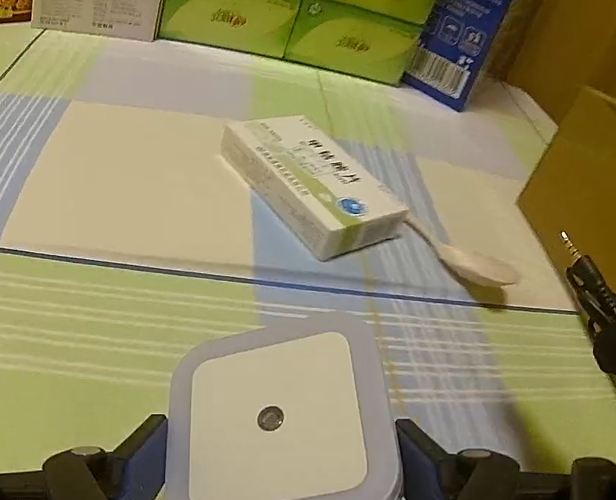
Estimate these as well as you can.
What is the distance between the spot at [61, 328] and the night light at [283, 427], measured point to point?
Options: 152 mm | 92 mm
152 mm
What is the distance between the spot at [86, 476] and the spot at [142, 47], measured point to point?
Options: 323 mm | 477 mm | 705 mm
477 mm
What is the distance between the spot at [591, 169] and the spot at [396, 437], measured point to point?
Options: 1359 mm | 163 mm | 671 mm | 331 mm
331 mm
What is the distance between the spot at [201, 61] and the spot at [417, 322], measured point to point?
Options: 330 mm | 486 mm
330 mm
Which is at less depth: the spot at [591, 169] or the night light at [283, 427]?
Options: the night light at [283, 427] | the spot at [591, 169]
the night light at [283, 427]
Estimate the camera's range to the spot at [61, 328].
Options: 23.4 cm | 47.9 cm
23.4 cm
